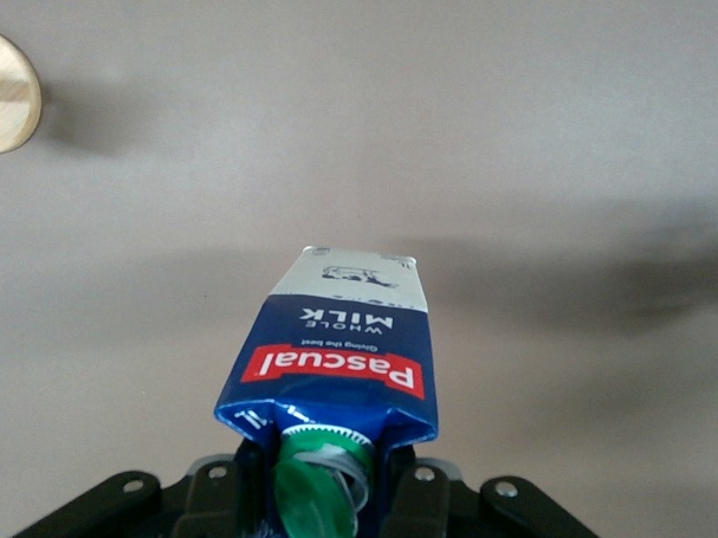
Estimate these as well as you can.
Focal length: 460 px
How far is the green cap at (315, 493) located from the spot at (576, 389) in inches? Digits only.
21.4

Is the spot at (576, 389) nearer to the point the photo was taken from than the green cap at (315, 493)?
No.

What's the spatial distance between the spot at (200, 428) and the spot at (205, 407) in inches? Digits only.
1.3

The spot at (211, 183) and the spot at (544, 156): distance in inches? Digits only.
14.9

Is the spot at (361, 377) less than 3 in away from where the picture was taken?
No.

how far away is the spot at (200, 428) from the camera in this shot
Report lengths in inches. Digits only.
23.2

